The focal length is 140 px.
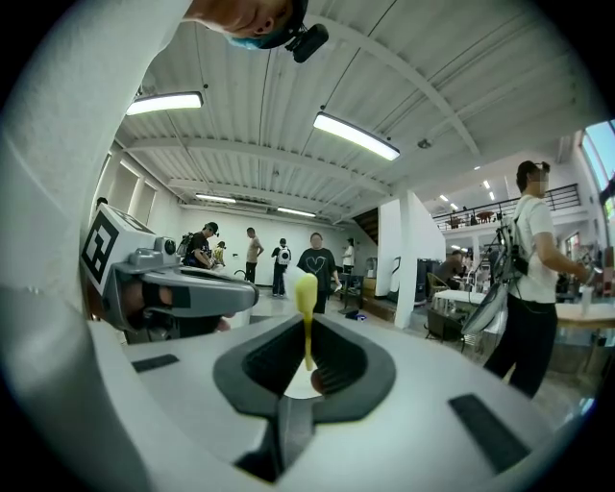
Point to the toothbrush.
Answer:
(306, 302)

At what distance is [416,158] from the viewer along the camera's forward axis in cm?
133.3

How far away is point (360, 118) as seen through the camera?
107.6 centimetres
